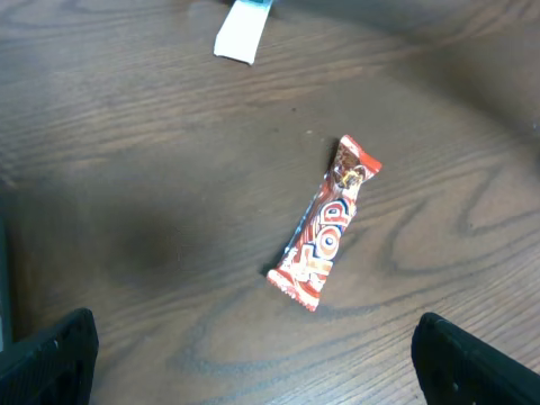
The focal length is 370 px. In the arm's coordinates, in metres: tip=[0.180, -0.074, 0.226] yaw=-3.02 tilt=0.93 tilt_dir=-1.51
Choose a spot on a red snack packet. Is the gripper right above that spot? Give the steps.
Red snack packet: pixel (300, 273)
Spot straight below the gripper: (230, 370)
Gap right in the picture ≈ 0.062 m
Gap up in the picture ≈ 0.082 m
Picture right, in the arm's axes = (cos(yaw), sin(yaw)) = (cos(-3.02), sin(-3.02)) = (-0.993, -0.121)
Picture up, in the arm's axes = (-sin(yaw), cos(yaw)) = (0.121, -0.993)
Move = gap right · picture right + gap up · picture up = 0.062 · (-0.993, -0.121) + 0.082 · (0.121, -0.993) = (-0.052, -0.089) m
New position = tip + move = (0.180, -0.074) + (-0.052, -0.089) = (0.128, -0.163) m
Distance to move = √((-0.052)² + (-0.089)²) = 0.103 m
Lined up (within 0.02 m)? 0.103 ≥ 0.02, so no
